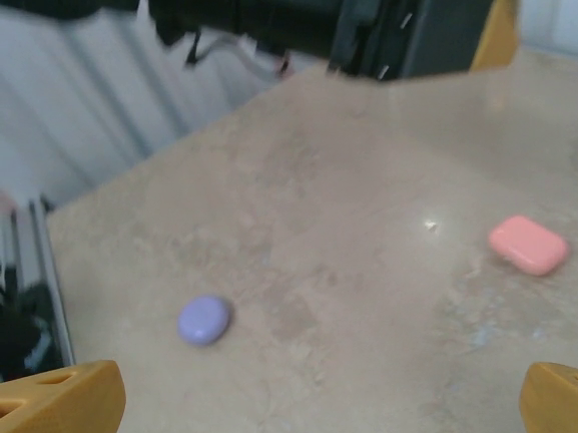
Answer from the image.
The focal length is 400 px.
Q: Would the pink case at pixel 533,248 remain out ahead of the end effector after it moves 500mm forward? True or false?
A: false
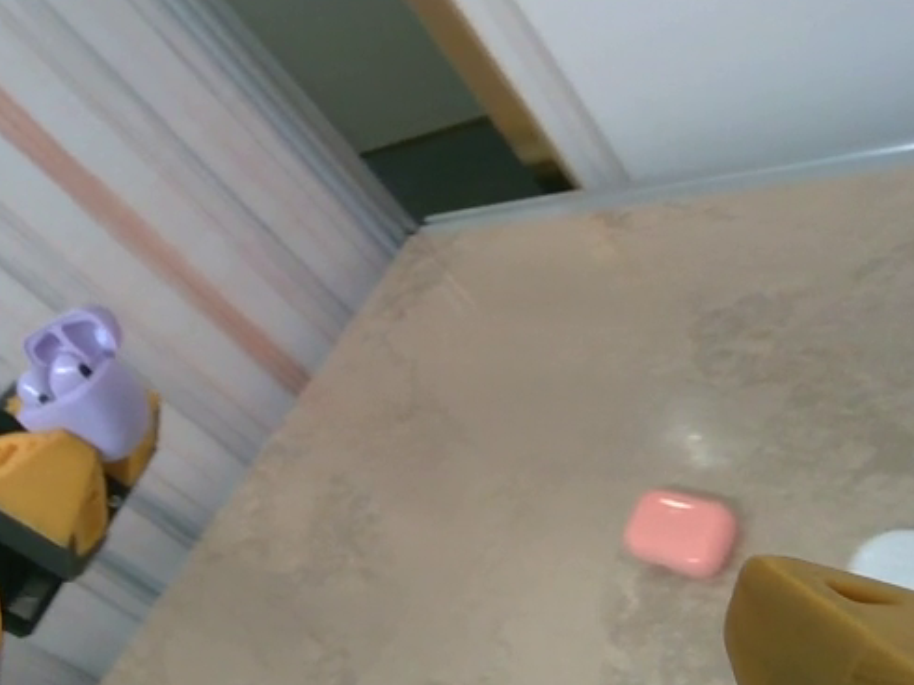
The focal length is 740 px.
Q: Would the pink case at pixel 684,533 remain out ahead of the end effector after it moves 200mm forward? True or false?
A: true
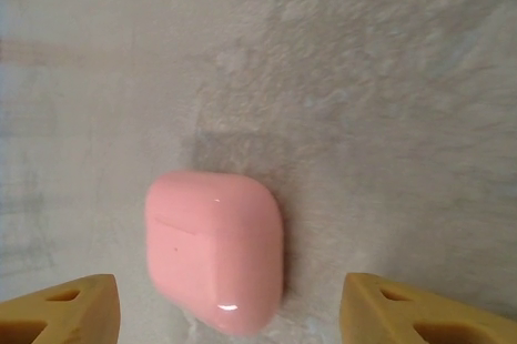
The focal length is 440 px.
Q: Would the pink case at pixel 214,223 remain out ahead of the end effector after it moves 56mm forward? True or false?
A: false
